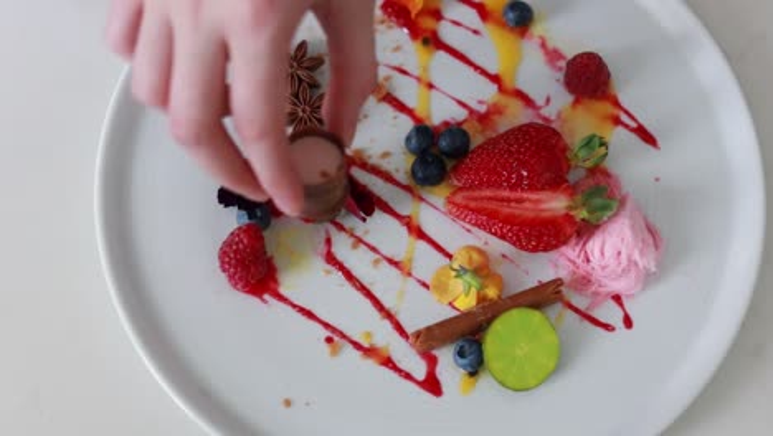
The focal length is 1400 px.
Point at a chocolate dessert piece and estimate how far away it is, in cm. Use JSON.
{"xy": [321, 172], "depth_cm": 49.5}
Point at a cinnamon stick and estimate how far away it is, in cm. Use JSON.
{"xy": [483, 316], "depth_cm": 53.4}
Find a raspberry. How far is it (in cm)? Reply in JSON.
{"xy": [243, 256], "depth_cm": 53.8}
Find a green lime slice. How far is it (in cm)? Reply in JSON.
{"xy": [521, 349], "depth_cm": 52.7}
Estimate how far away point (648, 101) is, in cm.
57.0
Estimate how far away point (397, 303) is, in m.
0.545
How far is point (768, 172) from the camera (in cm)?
56.2
